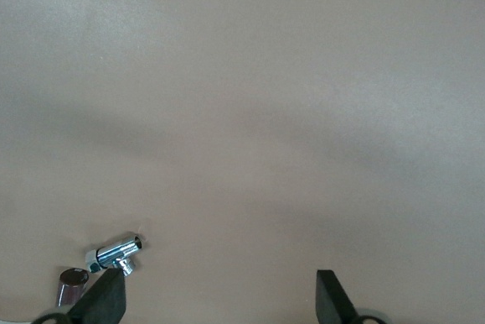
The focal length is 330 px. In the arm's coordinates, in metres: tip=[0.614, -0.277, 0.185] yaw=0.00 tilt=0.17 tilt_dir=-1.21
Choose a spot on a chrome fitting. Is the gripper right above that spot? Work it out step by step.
Chrome fitting: at (116, 253)
Spot straight below the gripper: (219, 180)
Offset right in the picture ≈ -0.113 m
Offset up in the picture ≈ -0.073 m
Picture right, in the arm's axes = (cos(yaw), sin(yaw)) = (cos(0.00), sin(0.00)) = (1.000, 0.000)
Picture up, in the arm's axes = (-sin(yaw), cos(yaw)) = (0.000, 1.000)
Move = offset right × picture right + offset up × picture up = -0.113 × (1.000, 0.000) + (-0.073) × (0.000, 1.000) = (-0.113, -0.073) m
Goal = tip + move = (0.614, -0.277) + (-0.113, -0.073) = (0.501, -0.350) m
Distance to move = √((-0.113)² + (-0.073)²) = 0.135 m
Lined up (within 0.02 m)? 0.135 ≥ 0.02, so no
